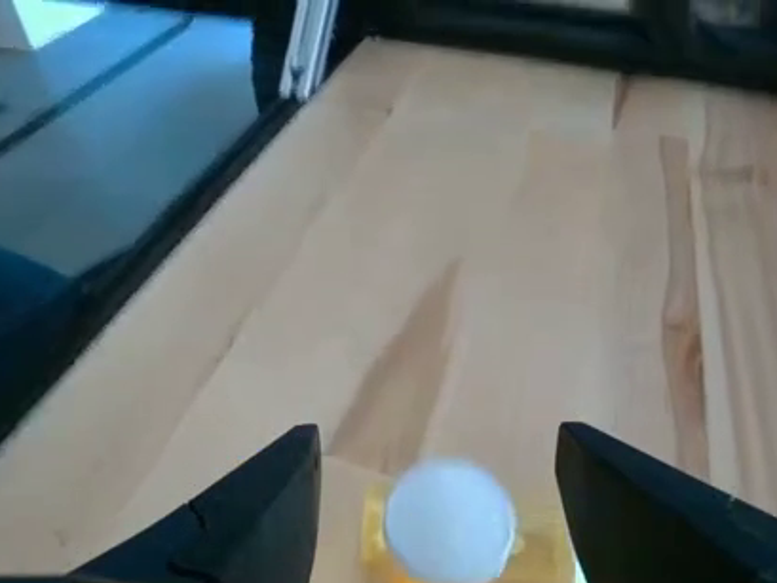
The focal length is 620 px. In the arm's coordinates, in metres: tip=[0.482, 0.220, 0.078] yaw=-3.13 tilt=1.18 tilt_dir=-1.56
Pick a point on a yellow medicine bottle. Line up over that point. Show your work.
Yellow medicine bottle: at (451, 519)
Spot straight below the gripper: (440, 510)
Error right in the picture ~ 0.002 m
Error up in the picture ~ -0.002 m
Picture right, in the arm's axes = (cos(yaw), sin(yaw)) = (cos(-3.13), sin(-3.13)) = (-1.000, -0.012)
Picture up, in the arm's axes = (-sin(yaw), cos(yaw)) = (0.012, -1.000)
Move = error right * picture right + error up * picture up = 0.002 * (-1.000, -0.012) + (-0.002) * (0.012, -1.000) = (-0.002, 0.002) m
Goal = tip + move = (0.482, 0.220) + (-0.002, 0.002) = (0.480, 0.222) m
Length of the move = sqrt((-0.002)**2 + 0.002**2) = 0.003 m
Already lined up (within 0.02 m)? 0.003 < 0.02, so yes
